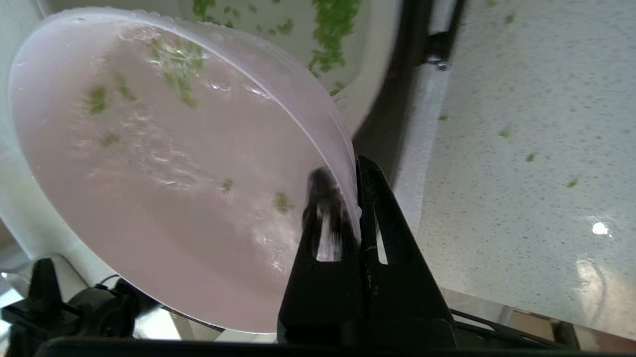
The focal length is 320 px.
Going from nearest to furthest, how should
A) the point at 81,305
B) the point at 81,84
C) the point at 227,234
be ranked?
the point at 81,84, the point at 227,234, the point at 81,305

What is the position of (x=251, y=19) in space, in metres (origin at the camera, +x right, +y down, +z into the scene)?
(-0.055, -0.129, 0.257)

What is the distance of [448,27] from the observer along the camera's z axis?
0.274m

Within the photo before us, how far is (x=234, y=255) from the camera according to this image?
7.50 inches

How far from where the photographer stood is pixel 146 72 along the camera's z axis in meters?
0.143

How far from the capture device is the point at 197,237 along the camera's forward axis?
19.1 cm

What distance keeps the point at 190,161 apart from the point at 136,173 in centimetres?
2.9

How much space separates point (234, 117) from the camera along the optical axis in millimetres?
159

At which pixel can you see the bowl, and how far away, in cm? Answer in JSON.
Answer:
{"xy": [163, 173], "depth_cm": 17.9}

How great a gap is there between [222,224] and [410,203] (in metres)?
0.235

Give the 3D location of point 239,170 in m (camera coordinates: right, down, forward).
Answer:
(-0.044, -0.005, 0.176)

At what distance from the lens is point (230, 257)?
0.190 metres

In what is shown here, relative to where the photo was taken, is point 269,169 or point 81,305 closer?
point 269,169

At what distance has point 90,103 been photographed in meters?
0.145

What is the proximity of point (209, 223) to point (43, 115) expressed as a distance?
0.307ft

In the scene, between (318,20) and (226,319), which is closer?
(226,319)

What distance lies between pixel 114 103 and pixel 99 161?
3.4cm

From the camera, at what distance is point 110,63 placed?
0.447ft
